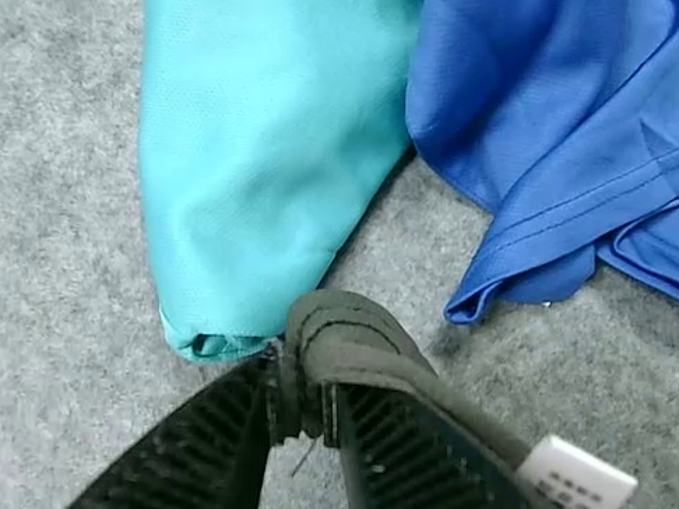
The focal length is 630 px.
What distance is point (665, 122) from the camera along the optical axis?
0.686 feet

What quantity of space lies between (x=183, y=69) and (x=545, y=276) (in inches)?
5.20

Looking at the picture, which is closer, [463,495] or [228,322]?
[463,495]

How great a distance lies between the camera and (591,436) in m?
0.221

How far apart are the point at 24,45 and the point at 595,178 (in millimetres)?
209

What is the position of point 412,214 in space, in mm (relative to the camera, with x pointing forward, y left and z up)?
(231, -27, 14)

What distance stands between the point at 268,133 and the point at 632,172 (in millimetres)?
116

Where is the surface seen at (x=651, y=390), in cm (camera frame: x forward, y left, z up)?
(22.4, -10.9, -4.8)

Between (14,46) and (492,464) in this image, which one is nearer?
(492,464)

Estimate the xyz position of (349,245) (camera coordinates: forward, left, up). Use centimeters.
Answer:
(22.9, -0.4, 0.3)

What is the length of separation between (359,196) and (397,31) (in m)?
0.054

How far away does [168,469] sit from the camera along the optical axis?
9.3 cm

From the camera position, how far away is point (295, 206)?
0.203 m

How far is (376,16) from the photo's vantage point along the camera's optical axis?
202 millimetres

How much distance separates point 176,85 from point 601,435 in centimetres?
18.3

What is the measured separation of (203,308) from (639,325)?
151 mm

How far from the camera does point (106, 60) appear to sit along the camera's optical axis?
9.37 inches

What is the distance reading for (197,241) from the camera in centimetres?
19.5

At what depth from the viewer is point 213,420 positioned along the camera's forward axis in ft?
0.349

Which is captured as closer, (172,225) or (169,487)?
(169,487)

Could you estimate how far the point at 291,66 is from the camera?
19.5 centimetres
